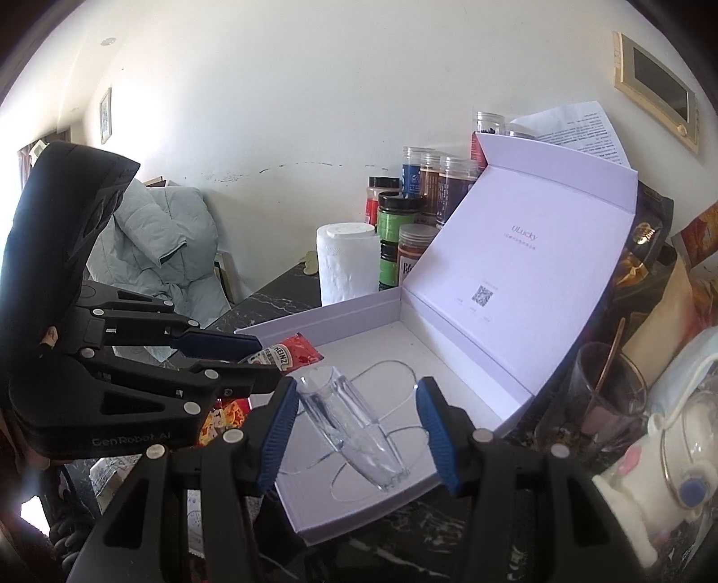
1. Depth reading at the surface at column 447, row 324?
A) 49.9 centimeters
B) 82.9 centimeters
C) 30.0 centimeters
C
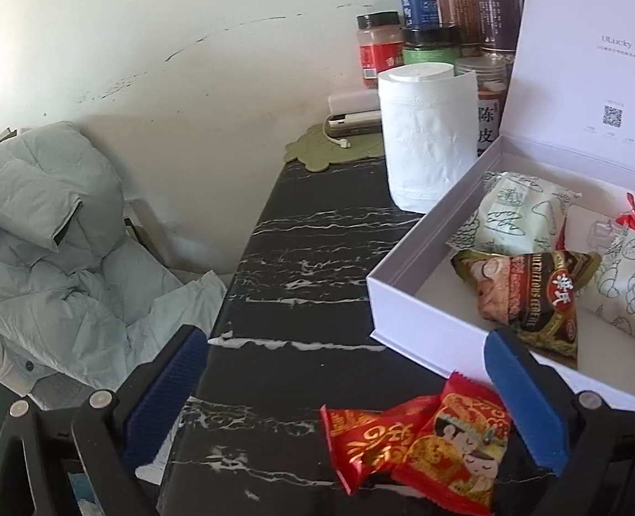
2. Depth reading at the surface at column 179, row 374?
A) 6.0 centimeters
B) 9.3 centimeters
C) 3.9 centimeters
B
